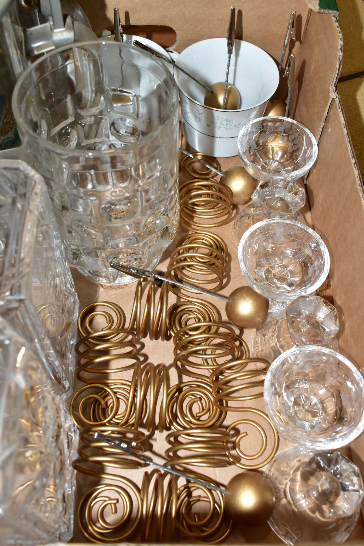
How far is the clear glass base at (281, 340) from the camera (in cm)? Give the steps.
Endpoints: (251, 352), (336, 337)
Physical size ≈ 8.0 cm
Apparent size = √((336 − 251)² + (352 − 337)²) = 86 px
Focal length ≈ 490 px
Depth = focal length × physical size / apparent size = 490 × 8.0 / 86 = 45.6 cm
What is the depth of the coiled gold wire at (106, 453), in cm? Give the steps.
Endpoints: (73, 465), (145, 465)
Physical size ≈ 5.3 cm
Apparent size = 145 − 73 = 72 px
Depth = focal length × physical size / apparent size = 490 × 5.3 / 72 = 36.1 cm
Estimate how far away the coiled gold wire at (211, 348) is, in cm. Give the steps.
Endpoints: (173, 351), (249, 351)
Physical size ≈ 6.6 cm
Apparent size = 249 − 173 = 76 px
Depth = focal length × physical size / apparent size = 490 × 6.6 / 76 = 42.6 cm
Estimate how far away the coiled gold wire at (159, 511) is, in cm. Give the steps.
Endpoints: (159, 472), (158, 542)
Physical size ≈ 5.1 cm
Apparent size = √((159 − 158)² + (542 − 472)²) = 70 px
Depth = focal length × physical size / apparent size = 490 × 5.1 / 70 = 35.7 cm
